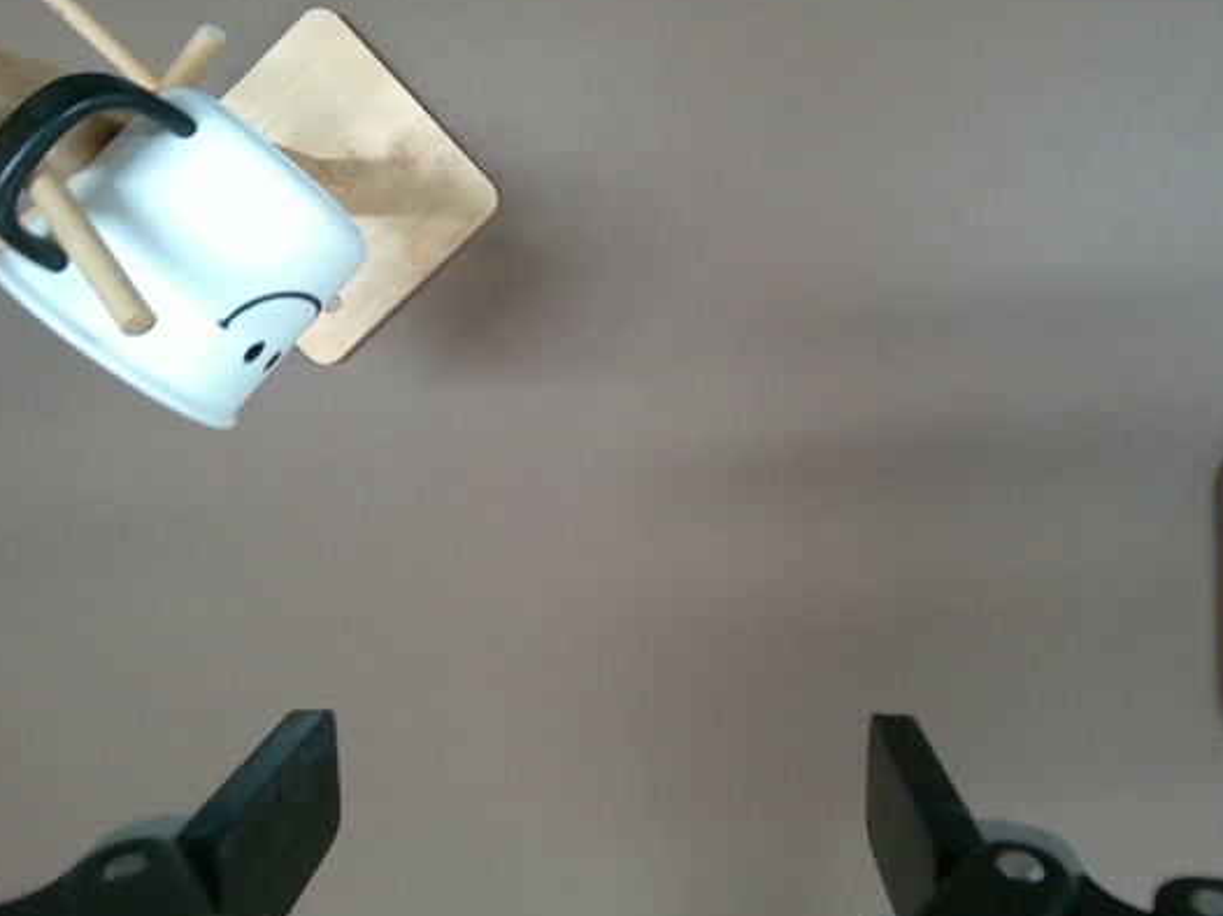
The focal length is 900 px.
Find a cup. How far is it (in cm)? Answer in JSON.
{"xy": [238, 249], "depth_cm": 29.3}
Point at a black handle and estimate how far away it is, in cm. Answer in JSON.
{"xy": [56, 108], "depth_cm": 25.6}
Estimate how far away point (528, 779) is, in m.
0.632
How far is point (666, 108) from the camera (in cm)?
56.3
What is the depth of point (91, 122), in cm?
27.8
